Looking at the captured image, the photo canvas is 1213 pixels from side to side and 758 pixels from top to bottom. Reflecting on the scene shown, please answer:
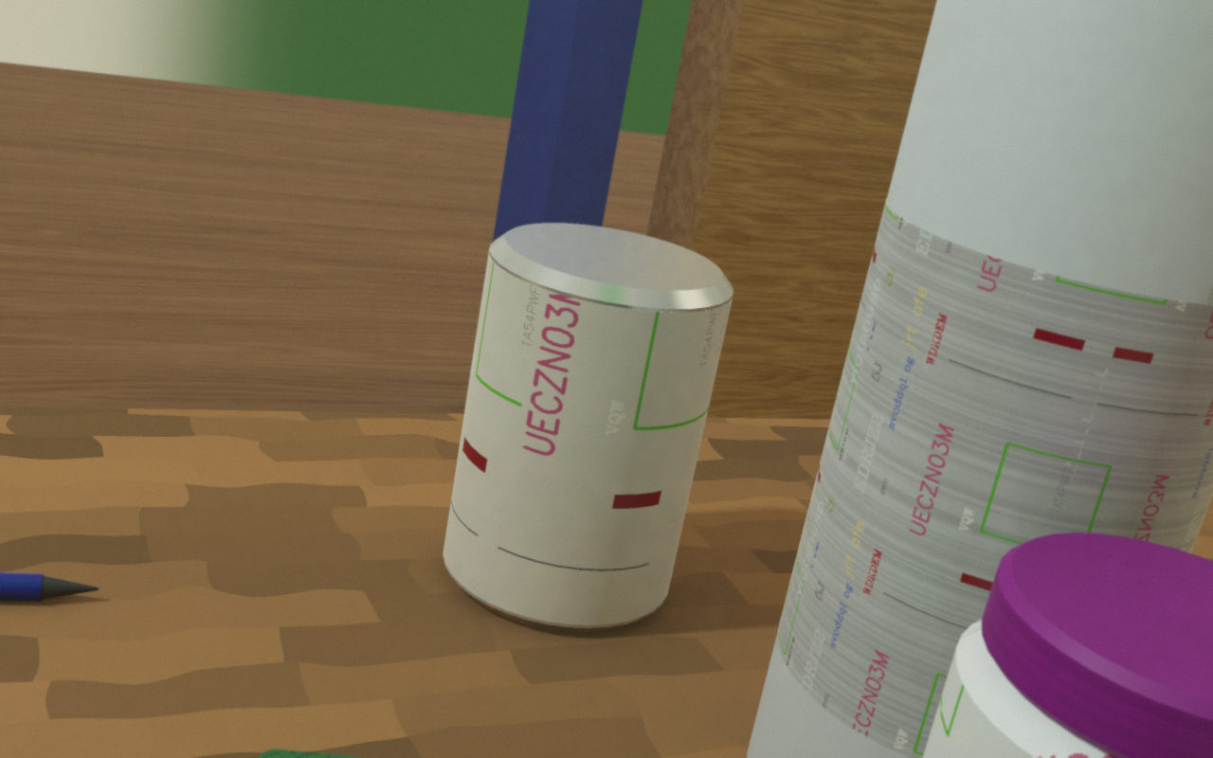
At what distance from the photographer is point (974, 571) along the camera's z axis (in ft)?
0.948

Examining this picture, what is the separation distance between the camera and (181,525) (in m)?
0.428

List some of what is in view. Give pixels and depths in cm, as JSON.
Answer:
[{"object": "can", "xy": [583, 424], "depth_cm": 38.0}]

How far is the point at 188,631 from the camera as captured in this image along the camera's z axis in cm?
37.3

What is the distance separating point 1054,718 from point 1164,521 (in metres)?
0.082

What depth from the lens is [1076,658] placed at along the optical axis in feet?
0.716

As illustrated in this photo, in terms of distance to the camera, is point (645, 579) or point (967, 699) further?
point (645, 579)

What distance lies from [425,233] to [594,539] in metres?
2.871

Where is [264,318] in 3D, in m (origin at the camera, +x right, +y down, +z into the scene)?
(-0.622, -0.109, 2.450)

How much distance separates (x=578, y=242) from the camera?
16.08 inches

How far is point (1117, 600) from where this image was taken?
23.8 cm

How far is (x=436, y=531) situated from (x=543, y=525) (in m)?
0.074

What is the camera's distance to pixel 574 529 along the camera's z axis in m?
0.392

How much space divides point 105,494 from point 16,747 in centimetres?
13.4

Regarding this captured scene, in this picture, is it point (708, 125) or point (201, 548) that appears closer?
point (201, 548)

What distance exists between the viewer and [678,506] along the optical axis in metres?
0.410

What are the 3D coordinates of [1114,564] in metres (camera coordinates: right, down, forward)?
(0.095, 0.035, 0.252)

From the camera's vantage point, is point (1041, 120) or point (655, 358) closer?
point (1041, 120)
